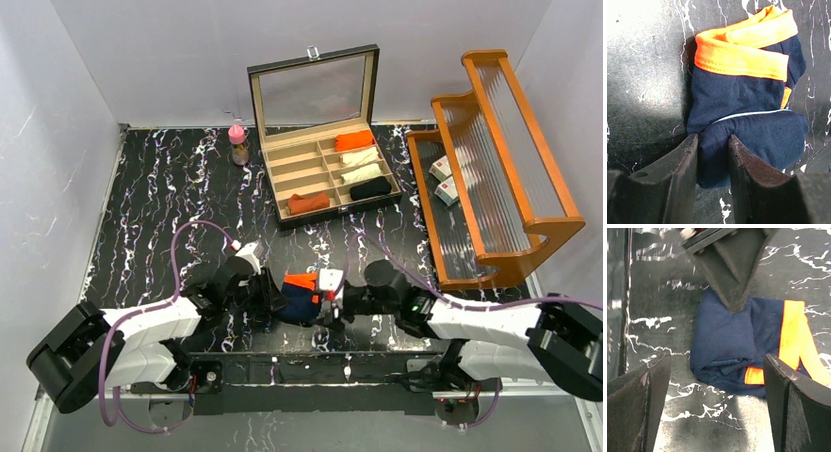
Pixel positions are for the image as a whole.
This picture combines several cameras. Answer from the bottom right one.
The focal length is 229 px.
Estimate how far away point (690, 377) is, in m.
0.225
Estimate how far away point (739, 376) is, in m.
0.218
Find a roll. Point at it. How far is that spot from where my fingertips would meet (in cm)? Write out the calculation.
Where the fingertips would meet: at (715, 358), depth: about 14.9 cm
Roll: at (736, 339), depth: about 20.6 cm
Forward = object depth - fingertip depth = 20.6 - 14.9 = 5.7 cm
Right of the fingertips: about 1.6 cm
Down from the fingertips: about -1.0 cm
Distance = sqrt(forward^2 + right^2 + down^2) = sqrt(5.7^2 + 1.6^2 + (-1.0)^2) = 6.0 cm
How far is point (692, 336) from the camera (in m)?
0.239
